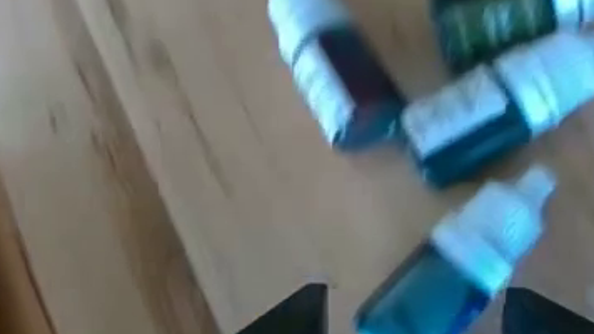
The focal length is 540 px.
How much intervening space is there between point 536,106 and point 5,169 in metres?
0.151

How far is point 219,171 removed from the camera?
0.477ft

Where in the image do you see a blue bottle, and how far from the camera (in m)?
(442, 283), 0.101 m

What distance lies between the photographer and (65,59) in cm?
17.4

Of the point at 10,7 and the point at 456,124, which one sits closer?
the point at 456,124

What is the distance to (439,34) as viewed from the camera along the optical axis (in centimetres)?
11.7

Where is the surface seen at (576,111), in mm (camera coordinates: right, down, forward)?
(62, -13, 114)

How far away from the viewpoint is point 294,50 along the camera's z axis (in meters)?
0.125

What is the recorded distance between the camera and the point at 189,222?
146 millimetres

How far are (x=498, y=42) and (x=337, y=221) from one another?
0.177 feet

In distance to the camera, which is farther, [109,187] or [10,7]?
[10,7]

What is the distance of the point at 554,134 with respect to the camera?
11.5cm

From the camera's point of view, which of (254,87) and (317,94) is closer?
(317,94)

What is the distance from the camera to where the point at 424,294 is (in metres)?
0.102

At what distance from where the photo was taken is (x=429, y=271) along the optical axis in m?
0.103

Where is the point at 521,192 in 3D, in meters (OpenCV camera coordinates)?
(0.045, 0.005, 0.103)

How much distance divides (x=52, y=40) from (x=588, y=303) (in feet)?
0.542

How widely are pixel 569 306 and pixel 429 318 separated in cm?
3.2
